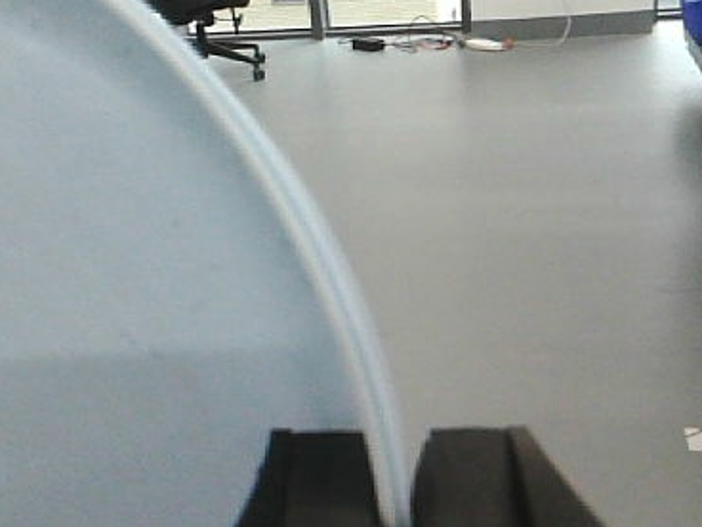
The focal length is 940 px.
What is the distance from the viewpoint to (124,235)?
6.14 inches

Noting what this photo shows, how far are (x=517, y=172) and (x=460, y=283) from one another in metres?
0.77

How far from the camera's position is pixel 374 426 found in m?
0.11

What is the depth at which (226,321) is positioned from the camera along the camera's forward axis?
151mm

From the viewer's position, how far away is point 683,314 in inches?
81.93

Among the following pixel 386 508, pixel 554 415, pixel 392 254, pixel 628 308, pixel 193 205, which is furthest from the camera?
pixel 392 254

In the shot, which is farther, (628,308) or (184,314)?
(628,308)

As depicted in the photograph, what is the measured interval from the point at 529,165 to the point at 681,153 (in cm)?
48.1

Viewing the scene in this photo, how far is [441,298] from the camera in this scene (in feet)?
7.43

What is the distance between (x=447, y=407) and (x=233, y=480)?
68.39 inches

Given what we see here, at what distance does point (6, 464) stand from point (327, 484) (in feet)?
0.27

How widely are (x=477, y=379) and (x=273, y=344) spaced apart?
1.82 m

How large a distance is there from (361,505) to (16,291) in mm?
89

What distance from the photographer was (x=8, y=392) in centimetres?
16.4

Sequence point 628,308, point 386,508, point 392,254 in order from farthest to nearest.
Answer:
point 392,254 > point 628,308 > point 386,508

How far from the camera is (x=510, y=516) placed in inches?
3.79

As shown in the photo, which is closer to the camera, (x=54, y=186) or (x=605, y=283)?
(x=54, y=186)

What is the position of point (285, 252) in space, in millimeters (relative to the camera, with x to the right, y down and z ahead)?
(-9, -2, 137)

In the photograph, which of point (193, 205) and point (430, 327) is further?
point (430, 327)

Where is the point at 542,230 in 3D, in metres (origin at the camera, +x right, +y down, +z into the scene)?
(0.523, -0.091, 2.563)

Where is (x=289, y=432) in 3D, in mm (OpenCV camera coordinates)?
(-7, 20, 115)

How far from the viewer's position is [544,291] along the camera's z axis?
2.25 meters

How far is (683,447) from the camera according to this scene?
5.490 feet
